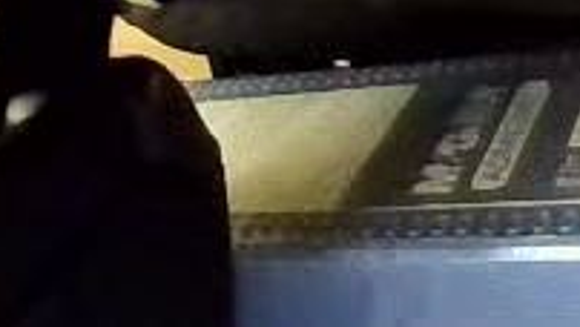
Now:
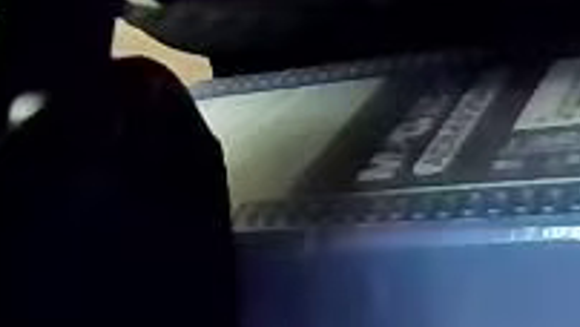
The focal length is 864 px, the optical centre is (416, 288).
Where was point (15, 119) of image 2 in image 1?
on the gripper
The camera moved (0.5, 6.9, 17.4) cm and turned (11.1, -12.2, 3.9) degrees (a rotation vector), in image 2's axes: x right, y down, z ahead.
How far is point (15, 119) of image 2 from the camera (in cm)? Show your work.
In image 1: it moves with the camera, so can't triangulate
Depth by eye ≈ 4.7 cm
